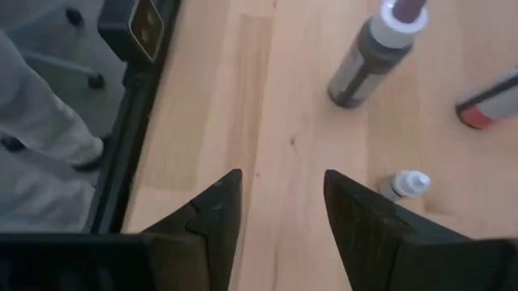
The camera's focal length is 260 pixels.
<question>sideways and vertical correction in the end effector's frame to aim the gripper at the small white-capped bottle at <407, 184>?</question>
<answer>Go 9 cm right and 3 cm down.</answer>
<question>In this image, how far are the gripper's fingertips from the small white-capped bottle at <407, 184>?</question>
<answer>11 cm, roughly.</answer>
